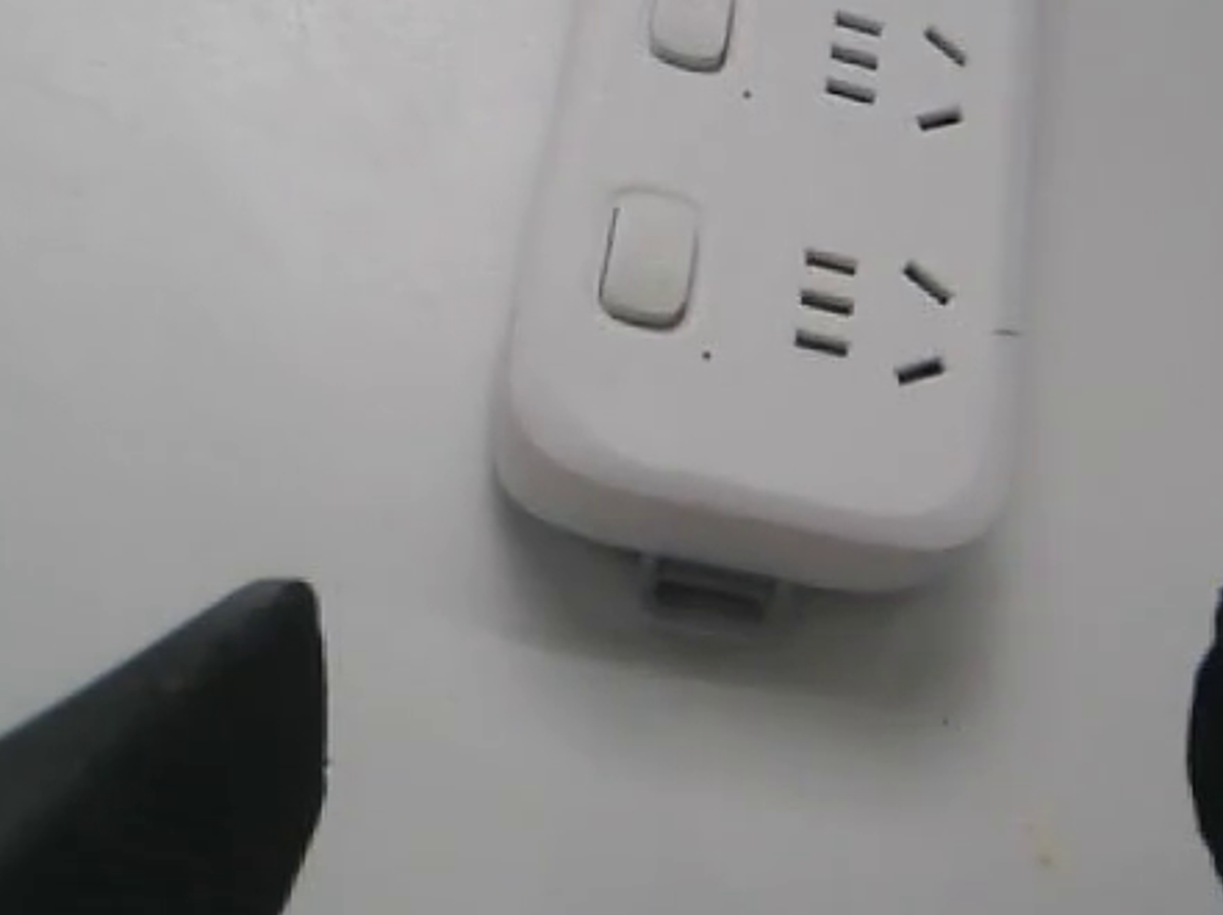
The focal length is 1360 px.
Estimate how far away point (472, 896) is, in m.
0.17
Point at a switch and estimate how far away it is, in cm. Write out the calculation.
Pixel: (650, 250)
Opposite edges: (609, 253), (694, 266)
Span in pixels = sqrt((694 - 609)**2 + (266 - 253)**2) = 86 px
True span ~ 1.1 cm
Distance = focal length * true span / span in pixels = 1360 * 1.1 / 86 = 17.4 cm
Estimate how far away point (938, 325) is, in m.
0.19
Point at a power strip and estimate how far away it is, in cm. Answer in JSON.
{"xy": [761, 372], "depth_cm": 17.9}
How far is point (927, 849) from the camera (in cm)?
19.0
